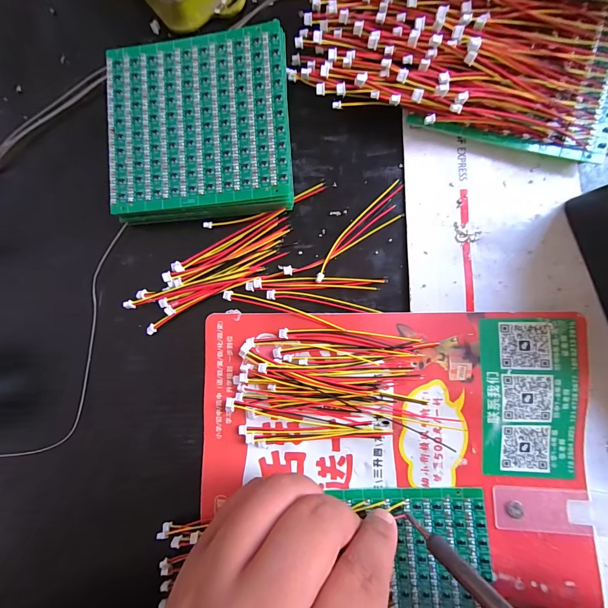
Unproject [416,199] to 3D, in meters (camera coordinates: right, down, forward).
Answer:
(0.062, -0.058, 0.174)

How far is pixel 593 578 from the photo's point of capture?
14.9 centimetres

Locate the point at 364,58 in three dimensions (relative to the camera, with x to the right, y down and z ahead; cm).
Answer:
(3.2, -13.1, 16.7)

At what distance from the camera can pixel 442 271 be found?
0.557ft

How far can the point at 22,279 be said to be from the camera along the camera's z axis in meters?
0.24

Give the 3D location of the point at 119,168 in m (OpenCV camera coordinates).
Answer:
(-0.101, -0.074, 0.172)

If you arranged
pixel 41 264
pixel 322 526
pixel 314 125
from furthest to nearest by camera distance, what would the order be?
pixel 41 264
pixel 314 125
pixel 322 526

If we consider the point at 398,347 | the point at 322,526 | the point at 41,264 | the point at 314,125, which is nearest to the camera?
the point at 322,526

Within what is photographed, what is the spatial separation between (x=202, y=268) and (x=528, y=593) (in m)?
0.23

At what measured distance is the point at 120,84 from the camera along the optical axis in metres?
0.17

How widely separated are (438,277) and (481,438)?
0.09 metres

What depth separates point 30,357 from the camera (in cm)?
24.5

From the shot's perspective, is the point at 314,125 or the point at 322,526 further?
the point at 314,125

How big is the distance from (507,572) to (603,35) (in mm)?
278

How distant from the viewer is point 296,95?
184mm

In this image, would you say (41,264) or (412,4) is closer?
(412,4)

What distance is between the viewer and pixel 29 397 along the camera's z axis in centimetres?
23.9

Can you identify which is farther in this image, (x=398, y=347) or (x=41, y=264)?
(x=41, y=264)

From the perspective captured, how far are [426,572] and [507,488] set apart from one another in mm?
60

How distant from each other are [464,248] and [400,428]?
0.10 m

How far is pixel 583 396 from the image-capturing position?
155 millimetres

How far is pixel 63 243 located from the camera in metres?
0.26

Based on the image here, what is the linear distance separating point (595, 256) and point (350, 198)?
0.420 feet
